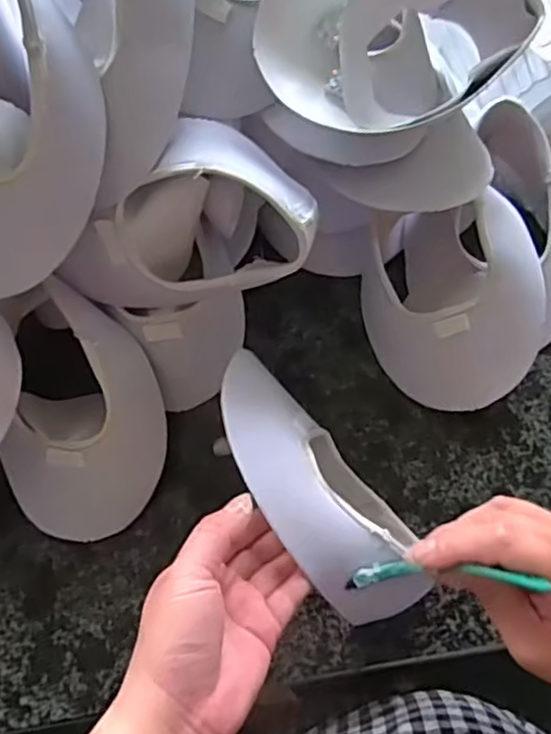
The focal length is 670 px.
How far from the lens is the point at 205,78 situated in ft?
1.32

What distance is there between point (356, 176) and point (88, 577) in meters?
0.33

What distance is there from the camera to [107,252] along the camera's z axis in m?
0.43

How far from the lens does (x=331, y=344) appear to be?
521 mm

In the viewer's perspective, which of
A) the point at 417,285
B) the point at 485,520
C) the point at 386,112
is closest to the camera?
the point at 485,520

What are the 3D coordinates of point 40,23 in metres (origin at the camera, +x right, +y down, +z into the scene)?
(-0.115, -0.168, 0.334)

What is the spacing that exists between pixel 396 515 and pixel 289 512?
0.350 ft

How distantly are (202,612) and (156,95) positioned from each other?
0.28 meters

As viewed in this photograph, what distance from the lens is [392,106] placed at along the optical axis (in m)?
0.42

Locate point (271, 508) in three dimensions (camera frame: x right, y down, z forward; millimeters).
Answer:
(-2, 82, 390)

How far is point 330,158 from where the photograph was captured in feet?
1.35

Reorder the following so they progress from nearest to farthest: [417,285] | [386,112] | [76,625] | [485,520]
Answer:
[485,520], [386,112], [76,625], [417,285]

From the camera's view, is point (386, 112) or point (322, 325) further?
point (322, 325)

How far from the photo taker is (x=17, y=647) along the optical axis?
46.2 cm

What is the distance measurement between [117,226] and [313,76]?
14.8 cm

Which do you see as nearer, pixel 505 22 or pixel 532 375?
pixel 505 22

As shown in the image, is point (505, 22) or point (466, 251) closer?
point (505, 22)

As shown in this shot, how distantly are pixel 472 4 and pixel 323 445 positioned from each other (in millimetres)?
306

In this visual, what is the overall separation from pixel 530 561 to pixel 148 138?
1.003ft

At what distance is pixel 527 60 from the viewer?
0.54m

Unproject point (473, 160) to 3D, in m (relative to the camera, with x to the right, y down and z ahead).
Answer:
(0.134, -0.140, 0.453)

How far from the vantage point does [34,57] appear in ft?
1.10

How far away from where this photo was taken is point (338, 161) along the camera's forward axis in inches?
16.20
